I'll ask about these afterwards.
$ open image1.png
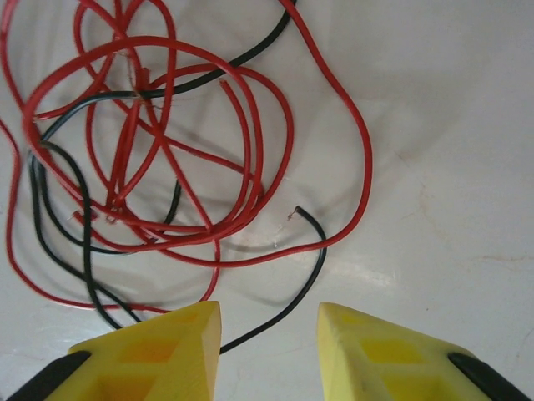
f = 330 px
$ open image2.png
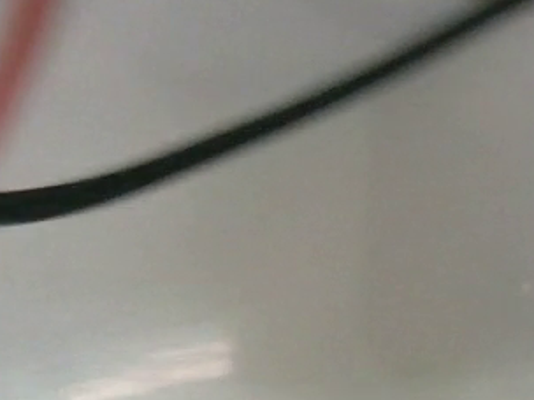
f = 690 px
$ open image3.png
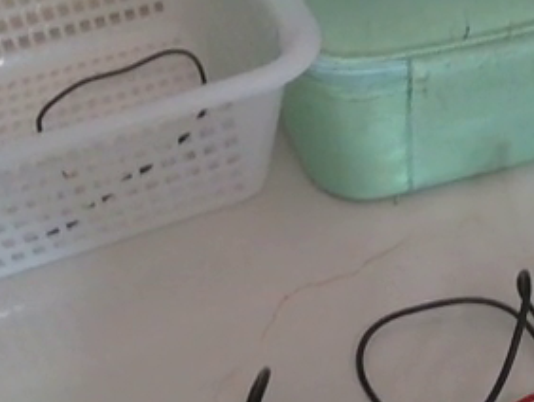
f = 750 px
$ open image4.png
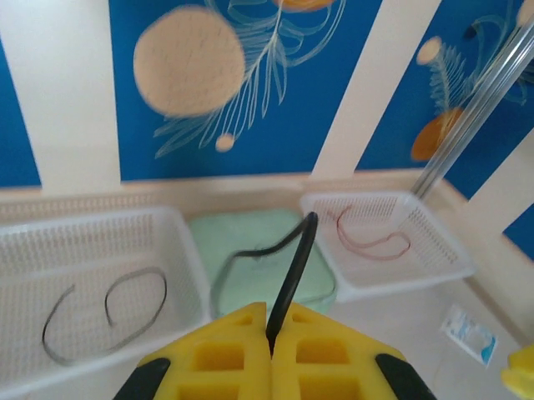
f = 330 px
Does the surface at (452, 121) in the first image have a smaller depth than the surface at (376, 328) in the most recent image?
Yes.
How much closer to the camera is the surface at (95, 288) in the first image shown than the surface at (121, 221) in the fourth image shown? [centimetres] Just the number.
39.6
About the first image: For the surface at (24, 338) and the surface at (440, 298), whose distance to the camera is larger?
surface at (24, 338)
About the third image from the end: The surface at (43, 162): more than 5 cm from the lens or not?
Yes.
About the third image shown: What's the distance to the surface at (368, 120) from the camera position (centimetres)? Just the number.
36.5
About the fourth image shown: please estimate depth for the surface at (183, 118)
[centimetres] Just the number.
56.4
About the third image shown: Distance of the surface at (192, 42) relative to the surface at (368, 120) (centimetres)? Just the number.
19.4
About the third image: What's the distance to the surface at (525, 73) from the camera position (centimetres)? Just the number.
36.2
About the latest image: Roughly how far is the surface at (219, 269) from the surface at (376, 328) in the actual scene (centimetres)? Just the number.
34.3
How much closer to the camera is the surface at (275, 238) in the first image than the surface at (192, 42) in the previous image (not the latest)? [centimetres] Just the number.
35.1
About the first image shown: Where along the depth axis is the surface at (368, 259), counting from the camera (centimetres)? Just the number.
16.2
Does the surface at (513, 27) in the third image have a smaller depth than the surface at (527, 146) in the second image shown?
No.
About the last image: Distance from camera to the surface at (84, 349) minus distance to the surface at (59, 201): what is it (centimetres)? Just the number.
-9.0
